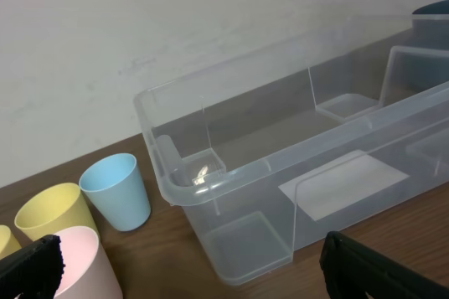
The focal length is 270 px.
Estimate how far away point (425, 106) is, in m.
0.199
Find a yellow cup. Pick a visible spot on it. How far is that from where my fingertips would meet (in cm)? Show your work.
Where the fingertips would meet: at (183, 247), depth ~ 9.5 cm
Yellow cup: at (59, 202), depth ~ 34.8 cm
Ahead = object depth - fingertip depth = 34.8 - 9.5 = 25.3 cm
Right of the fingertips ~ -16.3 cm
Down from the fingertips ~ 3.2 cm
Straight-line distance = sqrt(ahead**2 + right**2 + down**2) = sqrt(25.3**2 + (-16.3)**2 + 3.2**2) = 30.3 cm
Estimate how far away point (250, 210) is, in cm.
20.8
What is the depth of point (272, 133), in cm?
45.9
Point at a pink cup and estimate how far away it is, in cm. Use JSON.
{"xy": [90, 284], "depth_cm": 21.9}
